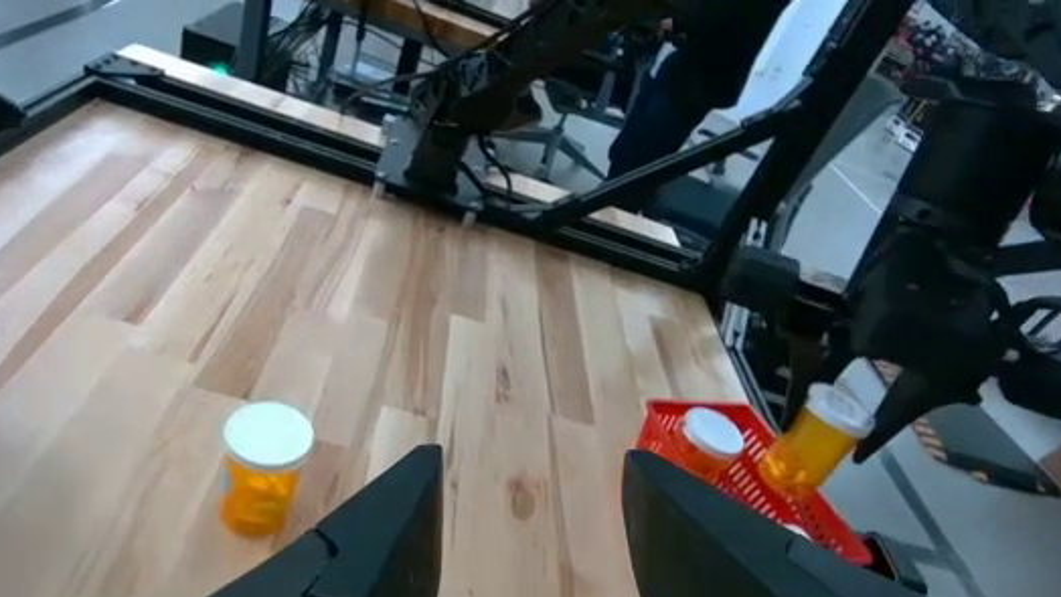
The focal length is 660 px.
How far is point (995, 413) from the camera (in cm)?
310.0
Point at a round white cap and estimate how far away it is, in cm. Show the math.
Pixel: (268, 434)
Edge pixels: (225, 437), (312, 437)
Span in pixels = 312 - 225 = 87 px
Real span: about 4.3 cm
Distance from the camera = focal length * real span / span in pixels = 660 * 4.3 / 87 = 32.6 cm
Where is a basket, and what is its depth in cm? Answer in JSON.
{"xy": [808, 515], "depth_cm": 46.7}
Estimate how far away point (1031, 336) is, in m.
0.342
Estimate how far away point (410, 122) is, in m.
0.821
